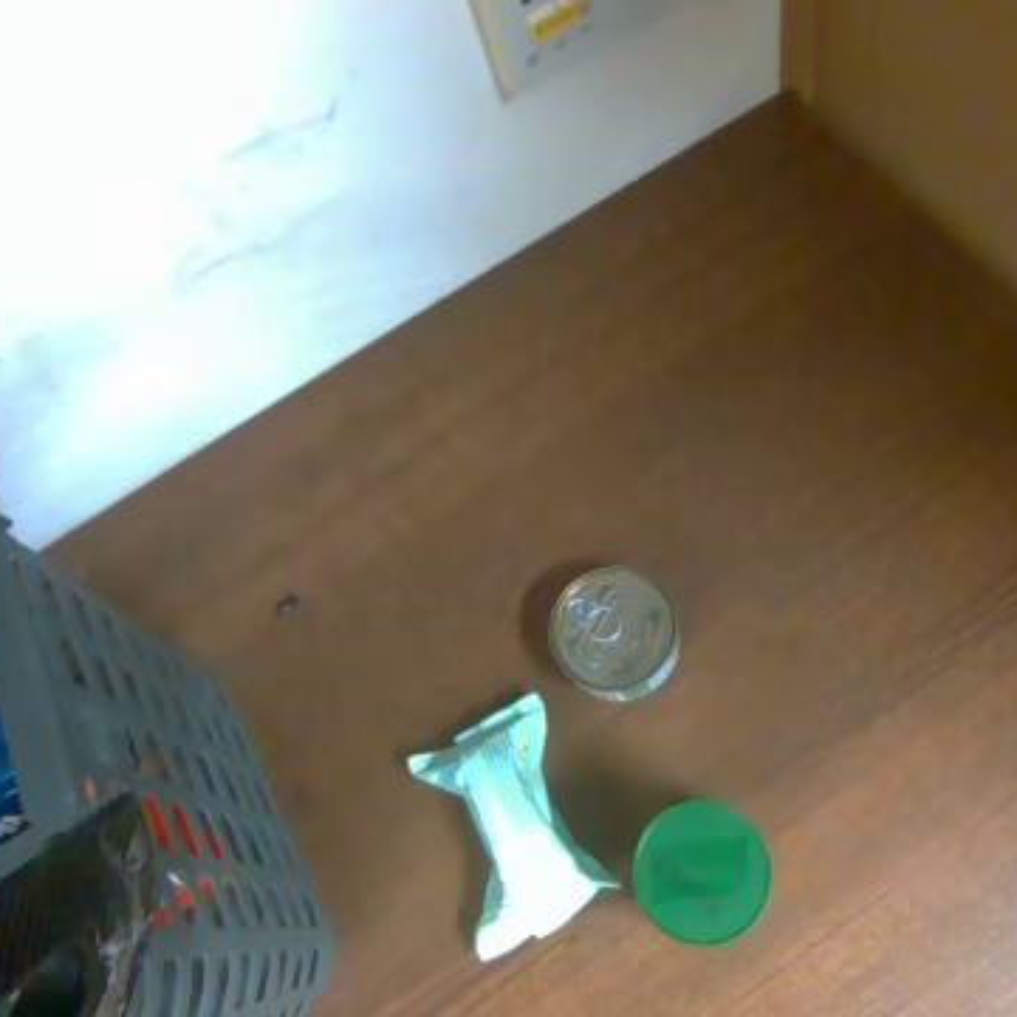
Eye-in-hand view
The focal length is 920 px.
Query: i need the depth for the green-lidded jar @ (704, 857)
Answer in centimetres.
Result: It's about 43.5 centimetres away.
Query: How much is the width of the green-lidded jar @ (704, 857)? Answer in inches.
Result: Looks like 2.5 inches.
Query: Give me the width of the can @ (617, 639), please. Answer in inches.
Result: Looks like 3.2 inches.
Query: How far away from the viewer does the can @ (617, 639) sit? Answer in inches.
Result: Around 21.1 inches.
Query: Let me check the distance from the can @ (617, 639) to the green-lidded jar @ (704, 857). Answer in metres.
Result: Straight line: 0.141 metres.
